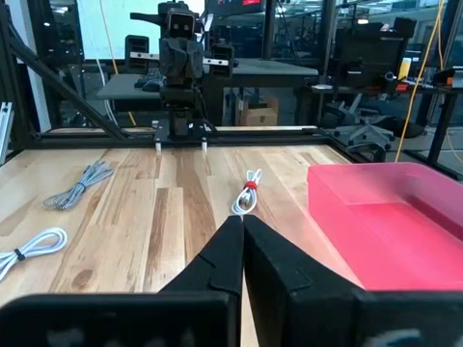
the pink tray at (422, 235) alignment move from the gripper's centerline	0.272 m to the right; 0.170 m down.
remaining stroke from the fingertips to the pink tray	0.270 m.
